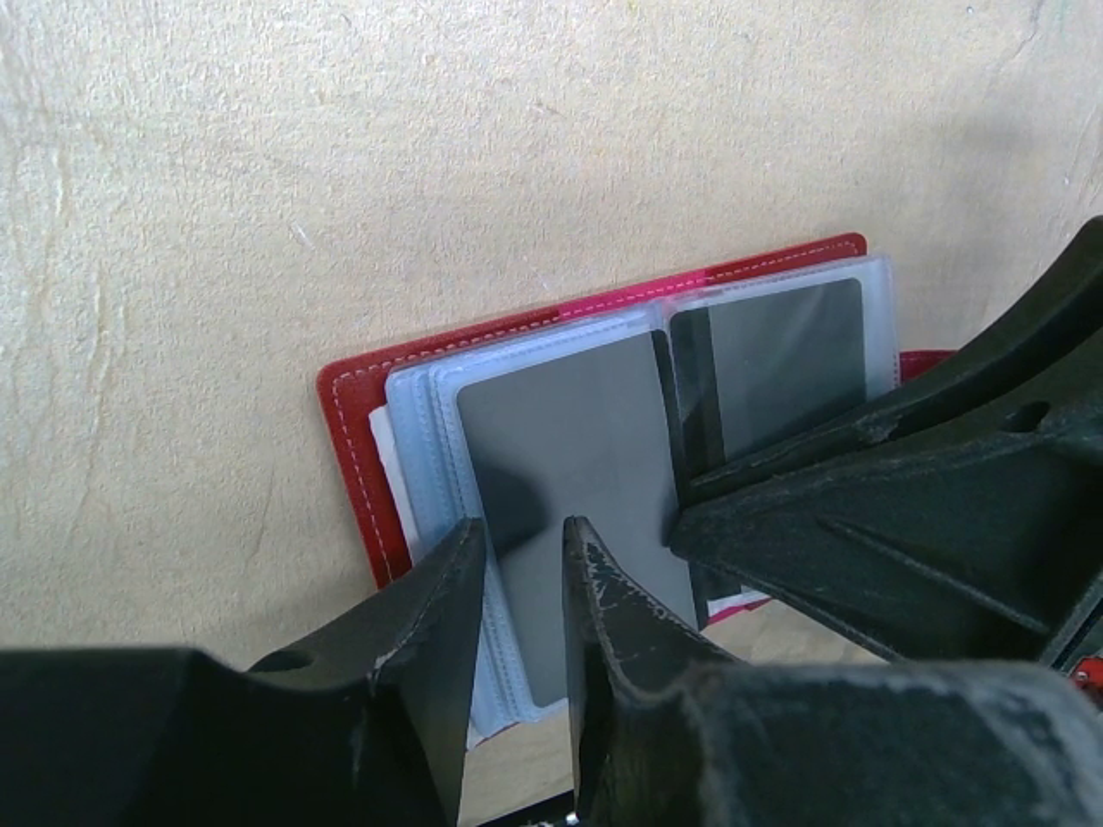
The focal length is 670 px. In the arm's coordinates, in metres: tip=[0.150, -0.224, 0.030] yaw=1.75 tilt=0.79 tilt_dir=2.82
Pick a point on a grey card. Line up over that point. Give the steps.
Grey card: at (767, 366)
Where the gripper would land: (510, 523)
Gap right in the picture ≈ 0.073 m
Gap up in the picture ≈ 0.033 m
Picture right, in the arm's axes = (cos(yaw), sin(yaw)) = (cos(1.75), sin(1.75)) = (-0.178, 0.984)
Picture up, in the arm's axes = (-sin(yaw), cos(yaw)) = (-0.984, -0.178)
Move = gap right × picture right + gap up × picture up = 0.073 × (-0.178, 0.984) + 0.033 × (-0.984, -0.178) = (-0.045, 0.066) m
New position = tip + move = (0.150, -0.224) + (-0.045, 0.066) = (0.105, -0.158) m
Length of the move = √((-0.045)² + 0.066²) = 0.080 m
Lined up before the move (within 0.02 m)? 0.080 ≥ 0.02, so no
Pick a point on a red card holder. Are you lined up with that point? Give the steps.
Red card holder: at (350, 383)
Where the gripper would land: (510, 523)
Gap right in the picture ≈ -0.034 m
Gap up in the picture ≈ 0.033 m
Picture right, in the arm's axes = (cos(yaw), sin(yaw)) = (cos(1.75), sin(1.75)) = (-0.178, 0.984)
Picture up, in the arm's axes = (-sin(yaw), cos(yaw)) = (-0.984, -0.178)
Move = gap right × picture right + gap up × picture up = -0.034 × (-0.178, 0.984) + 0.033 × (-0.984, -0.178) = (-0.026, -0.039) m
New position = tip + move = (0.150, -0.224) + (-0.026, -0.039) = (0.124, -0.263) m
Length of the move = √((-0.026)² + (-0.039)²) = 0.047 m
Lined up (within 0.02 m)? 0.047 ≥ 0.02, so no
